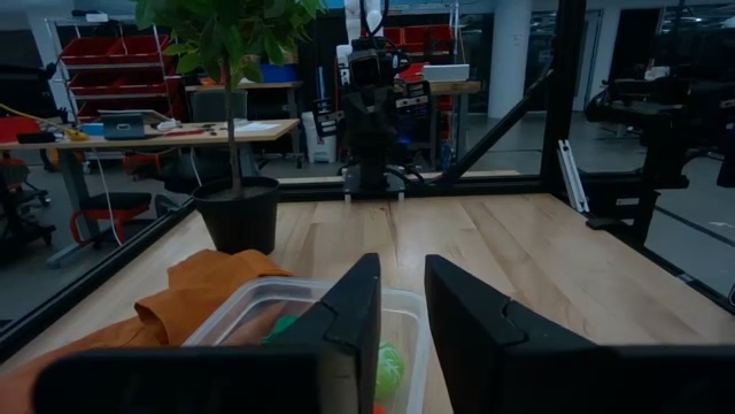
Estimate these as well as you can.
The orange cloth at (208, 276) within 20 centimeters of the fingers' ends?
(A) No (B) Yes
(A)
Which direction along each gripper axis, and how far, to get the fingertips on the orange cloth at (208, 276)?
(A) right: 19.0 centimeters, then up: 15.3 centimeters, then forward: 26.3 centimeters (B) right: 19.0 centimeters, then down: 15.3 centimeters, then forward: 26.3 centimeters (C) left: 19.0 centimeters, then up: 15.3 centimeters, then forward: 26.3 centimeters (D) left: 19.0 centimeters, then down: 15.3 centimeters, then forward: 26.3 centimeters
(D)
